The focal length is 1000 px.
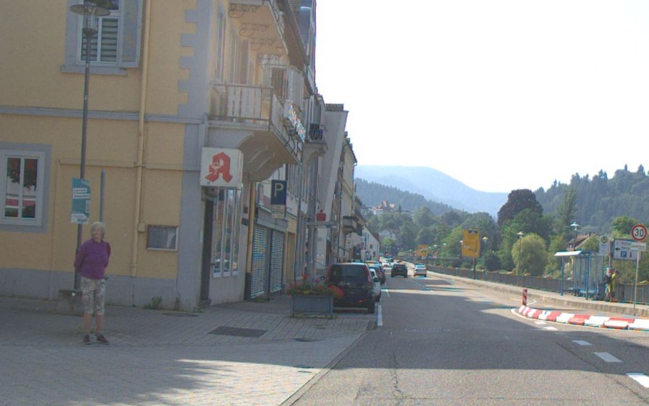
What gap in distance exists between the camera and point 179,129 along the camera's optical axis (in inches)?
890

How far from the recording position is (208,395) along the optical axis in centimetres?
1090

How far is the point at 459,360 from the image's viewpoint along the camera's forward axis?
14.5 m

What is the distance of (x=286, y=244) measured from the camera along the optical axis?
147 ft

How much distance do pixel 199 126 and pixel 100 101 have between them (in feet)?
7.60

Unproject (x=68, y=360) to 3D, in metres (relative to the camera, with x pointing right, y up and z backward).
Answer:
(-3.31, -1.95, -13.30)

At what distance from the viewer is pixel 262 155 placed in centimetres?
2772

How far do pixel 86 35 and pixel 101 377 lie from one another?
1021 centimetres

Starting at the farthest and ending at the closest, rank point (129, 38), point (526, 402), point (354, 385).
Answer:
point (129, 38), point (354, 385), point (526, 402)

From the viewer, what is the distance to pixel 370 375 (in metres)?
12.7

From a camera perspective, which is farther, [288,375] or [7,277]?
[7,277]

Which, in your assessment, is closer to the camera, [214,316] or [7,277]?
[214,316]

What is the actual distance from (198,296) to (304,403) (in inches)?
483

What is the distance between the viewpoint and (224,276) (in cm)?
2627

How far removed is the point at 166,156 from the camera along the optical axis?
2265cm

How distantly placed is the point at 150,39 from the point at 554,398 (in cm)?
1476

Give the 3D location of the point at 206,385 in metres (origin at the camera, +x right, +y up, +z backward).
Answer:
(-1.35, -2.00, -11.63)

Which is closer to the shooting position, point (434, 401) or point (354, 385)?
point (434, 401)

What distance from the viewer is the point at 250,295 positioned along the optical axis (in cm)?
3124

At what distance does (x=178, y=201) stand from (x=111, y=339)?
6.73m

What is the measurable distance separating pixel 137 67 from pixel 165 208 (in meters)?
3.01

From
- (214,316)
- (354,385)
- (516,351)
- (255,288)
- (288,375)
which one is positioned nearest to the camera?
(354,385)

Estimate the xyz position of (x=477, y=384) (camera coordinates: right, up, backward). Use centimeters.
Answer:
(181, -206, -1178)
